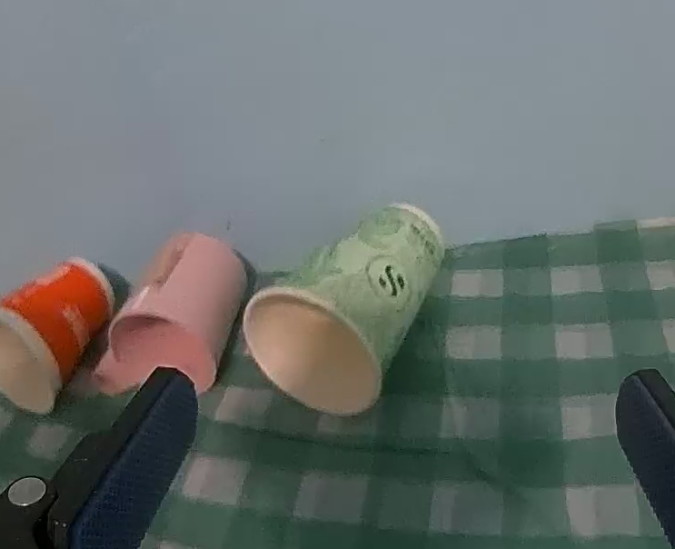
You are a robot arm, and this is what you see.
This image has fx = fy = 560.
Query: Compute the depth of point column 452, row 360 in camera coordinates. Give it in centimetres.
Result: Close to 33.7 cm.
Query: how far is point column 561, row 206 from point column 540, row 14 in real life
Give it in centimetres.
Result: About 14.5 cm, straight-line.
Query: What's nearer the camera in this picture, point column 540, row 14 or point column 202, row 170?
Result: It's point column 540, row 14.
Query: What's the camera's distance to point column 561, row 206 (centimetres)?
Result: The camera is 38.5 cm from point column 561, row 206.
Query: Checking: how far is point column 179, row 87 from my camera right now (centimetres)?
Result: It's about 36.7 cm away.
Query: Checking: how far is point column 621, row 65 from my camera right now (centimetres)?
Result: Estimated at 31.4 cm.
